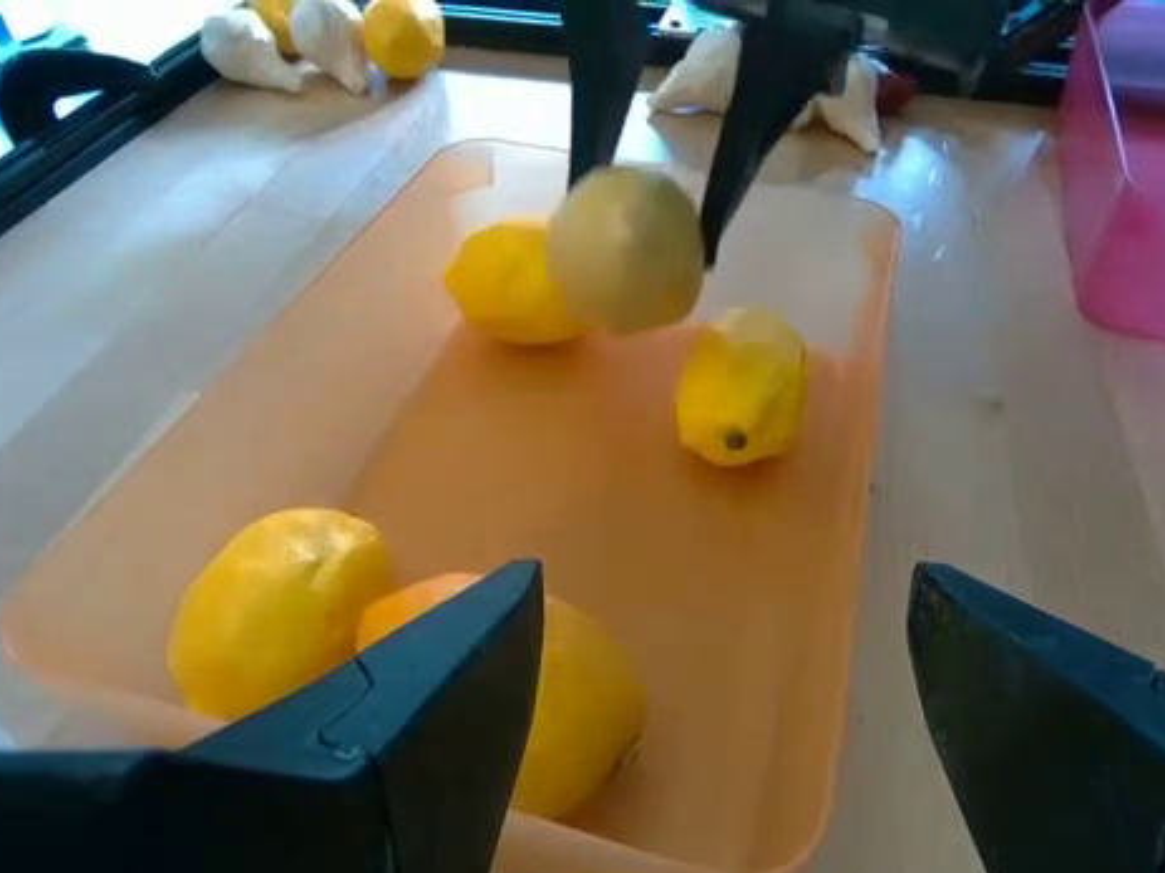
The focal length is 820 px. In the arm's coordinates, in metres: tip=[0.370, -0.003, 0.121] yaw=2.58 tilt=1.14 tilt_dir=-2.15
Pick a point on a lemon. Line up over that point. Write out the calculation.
Lemon: pixel (280, 592)
Where the gripper would land: below the picture
Offset right in the picture ≈ -0.100 m
Offset up in the picture ≈ 0.055 m
Picture right, in the arm's axes = (cos(yaw), sin(yaw)) = (cos(2.58), sin(2.58)) = (-0.846, 0.533)
Picture up, in the arm's axes = (-sin(yaw), cos(yaw)) = (-0.533, -0.846)
Move = offset right * picture right + offset up * picture up = -0.100 * (-0.846, 0.533) + 0.055 * (-0.533, -0.846) = (0.055, -0.100) m
Target = tip + move = (0.370, -0.003) + (0.055, -0.100) = (0.425, -0.103) m
Length of the move = sqrt(0.055^2 + (-0.100)^2) = 0.114 m
Lined up to begin with (within 0.02 m)? 0.114 >= 0.02, so no
